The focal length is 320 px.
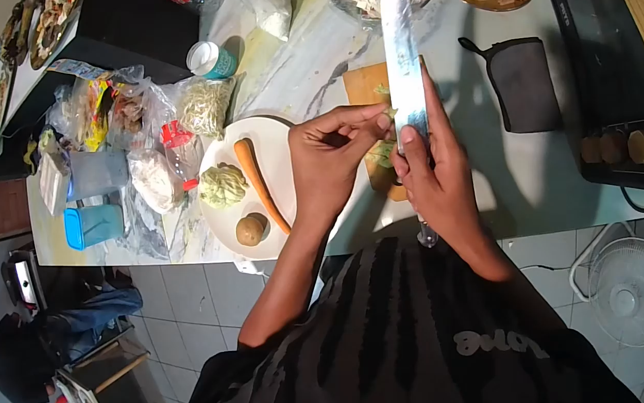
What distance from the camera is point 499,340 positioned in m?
0.215

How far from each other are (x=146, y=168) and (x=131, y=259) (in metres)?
0.297

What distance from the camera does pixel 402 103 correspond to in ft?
0.892

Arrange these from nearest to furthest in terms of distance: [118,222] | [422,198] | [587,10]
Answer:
[422,198] → [587,10] → [118,222]

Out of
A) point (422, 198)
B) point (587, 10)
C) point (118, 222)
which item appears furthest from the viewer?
point (118, 222)

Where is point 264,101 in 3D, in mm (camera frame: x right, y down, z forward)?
(-112, -186, 569)

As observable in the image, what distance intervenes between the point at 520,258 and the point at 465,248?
1.269 meters

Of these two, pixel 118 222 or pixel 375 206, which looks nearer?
pixel 375 206

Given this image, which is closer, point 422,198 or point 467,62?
point 422,198

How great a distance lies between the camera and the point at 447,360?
0.685 ft

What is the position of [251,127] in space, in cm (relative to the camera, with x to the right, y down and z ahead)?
(-13.4, -13.6, 56.9)

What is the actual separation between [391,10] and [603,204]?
506mm

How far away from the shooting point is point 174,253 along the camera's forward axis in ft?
2.224

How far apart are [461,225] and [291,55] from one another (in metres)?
0.442

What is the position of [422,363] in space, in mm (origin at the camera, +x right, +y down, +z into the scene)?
(75, 128, 216)

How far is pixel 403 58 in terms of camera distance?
245mm

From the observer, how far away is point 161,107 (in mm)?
582

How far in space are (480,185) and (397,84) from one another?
29.2 cm

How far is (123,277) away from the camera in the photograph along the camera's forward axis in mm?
2138

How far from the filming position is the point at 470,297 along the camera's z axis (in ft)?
0.966

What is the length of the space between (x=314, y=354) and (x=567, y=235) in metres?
1.506

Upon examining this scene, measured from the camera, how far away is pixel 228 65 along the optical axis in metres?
0.547

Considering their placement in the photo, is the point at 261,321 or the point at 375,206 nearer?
the point at 261,321
